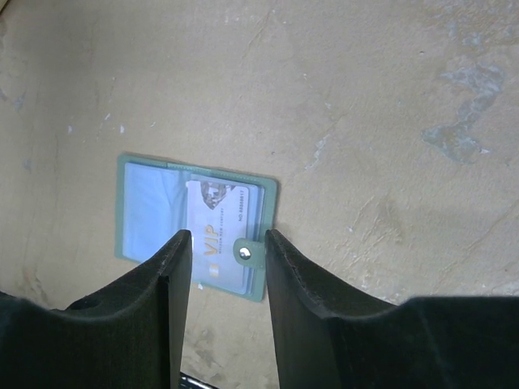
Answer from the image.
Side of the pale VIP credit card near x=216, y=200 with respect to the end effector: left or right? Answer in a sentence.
For alignment with the pale VIP credit card near x=216, y=200, the direction of travel is left.

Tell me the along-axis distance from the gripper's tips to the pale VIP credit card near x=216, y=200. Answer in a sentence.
In the pointing direction, the distance still to close between the jaws and the pale VIP credit card near x=216, y=200 is 0.101 metres.

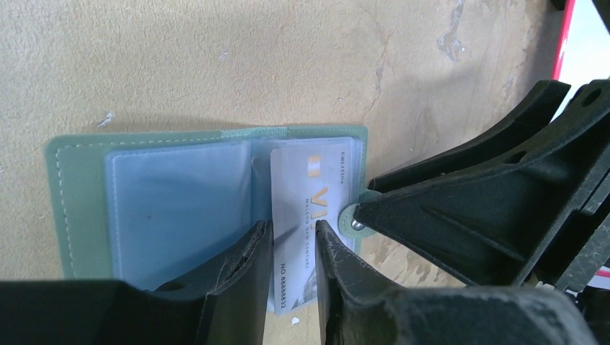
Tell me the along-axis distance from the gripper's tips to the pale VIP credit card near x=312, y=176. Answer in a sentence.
In the pointing direction, the distance still to close between the jaws and the pale VIP credit card near x=312, y=176 is 0.026 metres.

